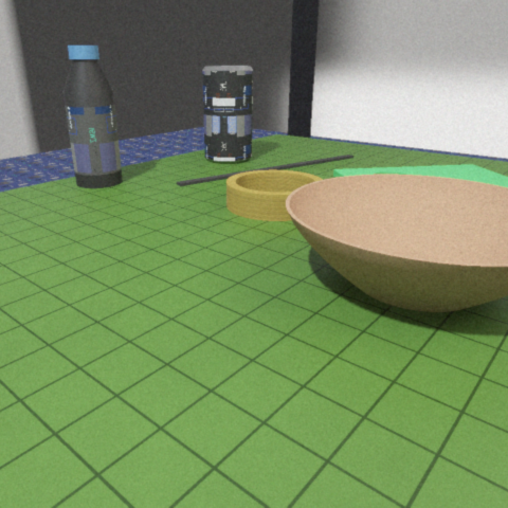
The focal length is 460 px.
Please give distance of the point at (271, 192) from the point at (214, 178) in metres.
0.147
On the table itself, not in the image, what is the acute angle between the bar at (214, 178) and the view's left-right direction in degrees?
35
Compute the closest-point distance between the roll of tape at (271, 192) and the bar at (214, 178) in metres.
0.068
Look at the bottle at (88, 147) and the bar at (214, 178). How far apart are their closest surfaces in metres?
0.065
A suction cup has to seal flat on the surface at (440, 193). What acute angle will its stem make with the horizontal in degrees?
35
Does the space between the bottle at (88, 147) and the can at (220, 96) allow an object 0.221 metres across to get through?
nope
